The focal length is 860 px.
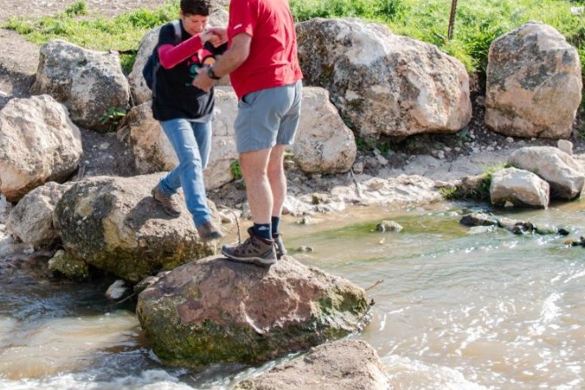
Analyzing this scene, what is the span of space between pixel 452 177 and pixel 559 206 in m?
1.20

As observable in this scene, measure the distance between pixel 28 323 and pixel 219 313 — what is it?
1.45 meters

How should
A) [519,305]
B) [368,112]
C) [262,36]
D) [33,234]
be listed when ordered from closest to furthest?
[262,36] < [519,305] < [33,234] < [368,112]

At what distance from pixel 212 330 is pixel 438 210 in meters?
3.43

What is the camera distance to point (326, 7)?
10.8 metres

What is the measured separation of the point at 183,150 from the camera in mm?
5688

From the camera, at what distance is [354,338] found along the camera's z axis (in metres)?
5.54

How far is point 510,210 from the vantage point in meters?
8.01

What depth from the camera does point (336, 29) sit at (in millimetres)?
9167

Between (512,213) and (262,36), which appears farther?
(512,213)

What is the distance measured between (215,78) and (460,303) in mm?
2343

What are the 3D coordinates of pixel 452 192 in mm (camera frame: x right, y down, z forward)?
(1579, -22, 8486)

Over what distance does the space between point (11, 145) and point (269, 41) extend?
3536 mm

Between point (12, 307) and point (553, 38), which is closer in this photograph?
point (12, 307)

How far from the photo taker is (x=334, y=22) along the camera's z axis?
30.2 ft

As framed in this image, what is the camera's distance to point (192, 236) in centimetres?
631

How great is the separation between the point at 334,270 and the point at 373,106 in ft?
9.26

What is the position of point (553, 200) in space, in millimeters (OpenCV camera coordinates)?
(2515, 56, 8245)

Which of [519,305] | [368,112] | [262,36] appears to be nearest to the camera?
[262,36]

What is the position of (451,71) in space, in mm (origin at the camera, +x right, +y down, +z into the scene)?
(1725, -1337, 9300)

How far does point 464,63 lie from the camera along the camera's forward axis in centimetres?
983

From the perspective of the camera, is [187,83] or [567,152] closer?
[187,83]

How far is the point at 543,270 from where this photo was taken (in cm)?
649
